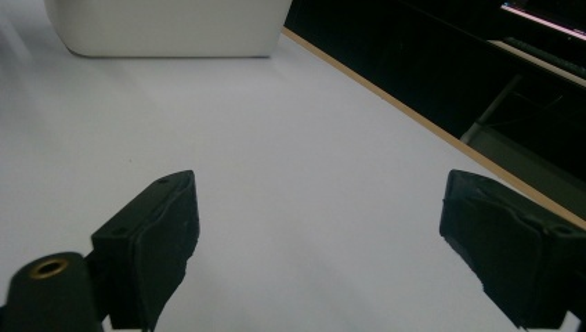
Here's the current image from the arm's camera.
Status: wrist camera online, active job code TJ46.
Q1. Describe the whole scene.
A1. A pale, mostly empty tabletop fills most of the view, with a light-coloured, rounded object at its far edge on the upper left. Two dark gripper jaws reach in from the left and right. Beyond the table's tan edge is a dark area, with part of a lit screen at the upper right.

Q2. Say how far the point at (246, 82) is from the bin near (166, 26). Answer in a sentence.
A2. The distance is about 10.4 cm.

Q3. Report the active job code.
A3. TJ46

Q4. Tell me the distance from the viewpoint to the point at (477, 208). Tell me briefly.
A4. Estimated at 8.0 cm.

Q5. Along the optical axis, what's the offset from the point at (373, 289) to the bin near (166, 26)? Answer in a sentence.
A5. It's 12.4 cm farther away.

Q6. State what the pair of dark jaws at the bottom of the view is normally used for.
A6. They are normally used for gripping and holding objects.

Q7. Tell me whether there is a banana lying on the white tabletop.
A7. No, there is no banana on the tabletop.

